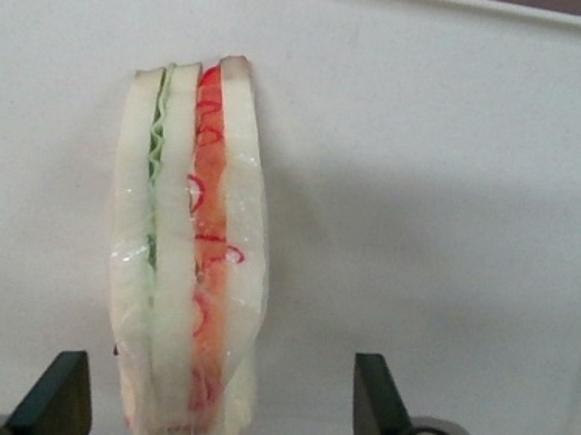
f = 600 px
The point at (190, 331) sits 0.181 m from the camera.
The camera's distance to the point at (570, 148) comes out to 0.253 m.
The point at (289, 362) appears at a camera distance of 0.272 m.
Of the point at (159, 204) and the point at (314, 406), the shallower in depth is the point at (159, 204).
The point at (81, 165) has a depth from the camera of 0.245 m.
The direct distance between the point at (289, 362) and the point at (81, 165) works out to 0.124 m.
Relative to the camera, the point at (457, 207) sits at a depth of 0.257 m.
